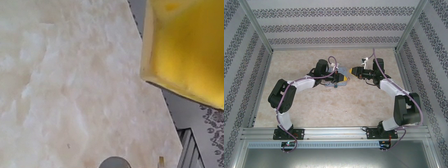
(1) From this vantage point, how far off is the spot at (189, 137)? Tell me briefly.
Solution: Maybe 65.9 cm.
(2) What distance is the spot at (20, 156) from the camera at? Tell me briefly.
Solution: Estimated at 27.3 cm.
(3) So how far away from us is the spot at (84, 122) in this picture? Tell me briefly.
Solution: 36.2 cm, roughly.
